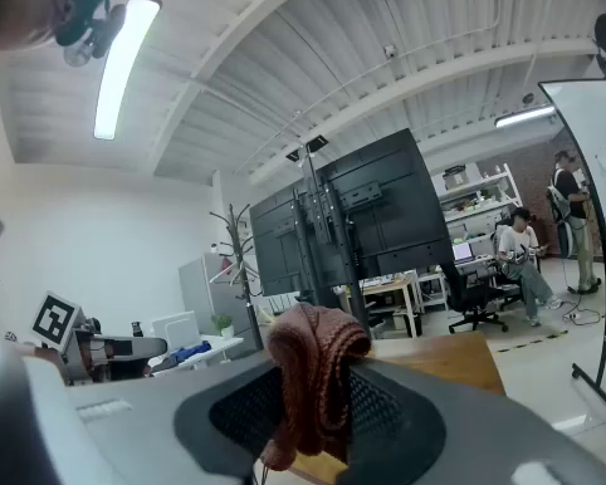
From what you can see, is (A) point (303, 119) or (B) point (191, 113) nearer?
(B) point (191, 113)

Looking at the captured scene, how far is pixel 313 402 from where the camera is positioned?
0.266 feet

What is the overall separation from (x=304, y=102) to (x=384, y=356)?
234.6 centimetres

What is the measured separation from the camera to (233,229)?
140.2cm

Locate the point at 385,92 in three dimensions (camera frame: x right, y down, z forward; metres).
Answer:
(0.852, -1.638, 1.685)

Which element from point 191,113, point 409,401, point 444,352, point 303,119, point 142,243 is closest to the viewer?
point 409,401

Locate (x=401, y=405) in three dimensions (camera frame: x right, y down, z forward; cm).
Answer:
(3.5, 5.7, 4.8)

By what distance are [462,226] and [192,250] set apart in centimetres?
413.6

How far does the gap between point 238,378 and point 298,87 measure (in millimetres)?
2267

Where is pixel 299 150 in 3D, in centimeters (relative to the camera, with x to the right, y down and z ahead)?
(-2.1, -53.5, 105.8)

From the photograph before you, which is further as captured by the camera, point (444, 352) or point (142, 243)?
point (142, 243)

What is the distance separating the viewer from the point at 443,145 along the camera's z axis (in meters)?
2.479

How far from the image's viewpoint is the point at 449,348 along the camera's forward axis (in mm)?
446

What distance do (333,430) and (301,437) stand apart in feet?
0.062

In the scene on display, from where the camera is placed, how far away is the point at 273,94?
5.565ft

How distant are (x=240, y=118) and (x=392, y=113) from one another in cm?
183.9

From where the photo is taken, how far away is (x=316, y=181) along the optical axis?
984mm

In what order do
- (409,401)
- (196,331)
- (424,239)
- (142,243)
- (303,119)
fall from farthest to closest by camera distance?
(303,119), (142,243), (196,331), (424,239), (409,401)

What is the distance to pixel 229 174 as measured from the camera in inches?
113.17

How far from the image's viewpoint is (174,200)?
2.294 meters

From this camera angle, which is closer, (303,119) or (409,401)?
(409,401)

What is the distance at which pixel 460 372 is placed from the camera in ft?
1.049

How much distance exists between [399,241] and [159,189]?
9.203 ft
